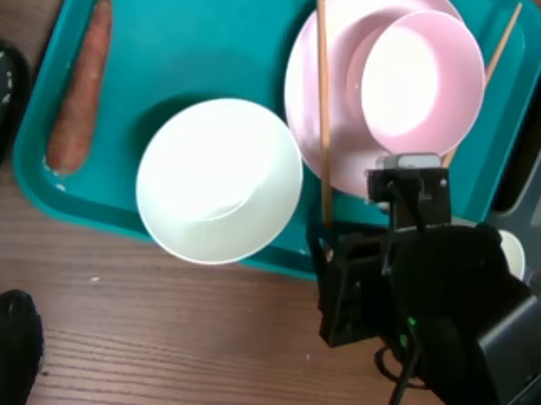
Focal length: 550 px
Q: Grasp planning: width of the white bowl at (220, 178) (meters)?
A: approx. 0.118 m
Q: Which lies at the greater depth: the chopstick at (506, 35) or the white bowl at (220, 178)?
A: the chopstick
Q: The chopstick at (506, 35) is how far from the white bowl at (220, 178) (meters)?
A: approx. 0.298 m
